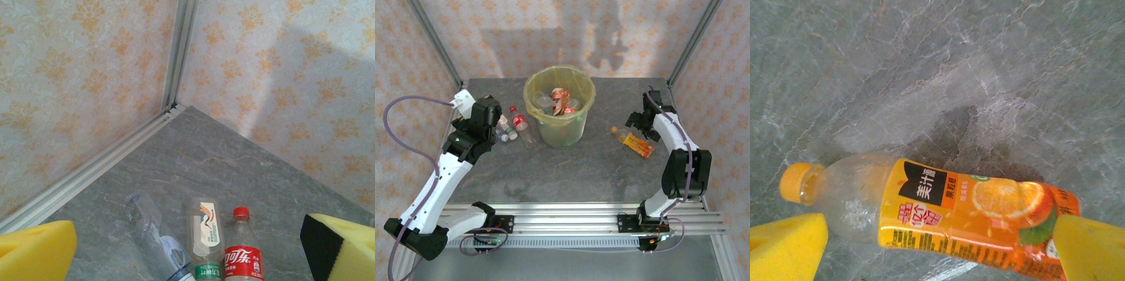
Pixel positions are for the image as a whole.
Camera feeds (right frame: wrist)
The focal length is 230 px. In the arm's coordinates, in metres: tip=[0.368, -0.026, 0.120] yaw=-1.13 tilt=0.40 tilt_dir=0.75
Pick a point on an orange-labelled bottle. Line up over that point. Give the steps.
Orange-labelled bottle: pixel (948, 216)
Going straight down, the gripper lands at: (951, 187)
Error right in the picture: about -0.001 m
Error up in the picture: about -0.015 m
Picture right, in the arm's axes = (cos(yaw), sin(yaw)) = (cos(-1.13), sin(-1.13)) = (0.427, -0.904)
Picture up, in the arm's axes = (-sin(yaw), cos(yaw)) = (0.904, 0.427)
Move = error right * picture right + error up * picture up = -0.001 * (0.427, -0.904) + (-0.015) * (0.904, 0.427) = (-0.014, -0.006) m
Target = tip + move = (0.368, -0.026) + (-0.014, -0.006) = (0.354, -0.032) m
Distance to move = sqrt((-0.014)^2 + (-0.006)^2) = 0.015 m
Lined up already (within 0.02 m)? 0.015 < 0.02, so yes
